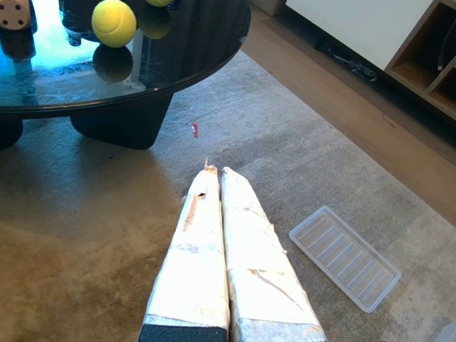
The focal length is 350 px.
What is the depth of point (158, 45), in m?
0.575
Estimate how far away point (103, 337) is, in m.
0.684
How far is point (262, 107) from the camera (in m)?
1.273
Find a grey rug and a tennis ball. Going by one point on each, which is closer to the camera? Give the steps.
Grey rug: pixel (6, 251), depth ~ 75.1 cm
Tennis ball: pixel (112, 20), depth ~ 49.5 cm
Compare the depths: 49.5 < 75.1
Closer to the camera: tennis ball
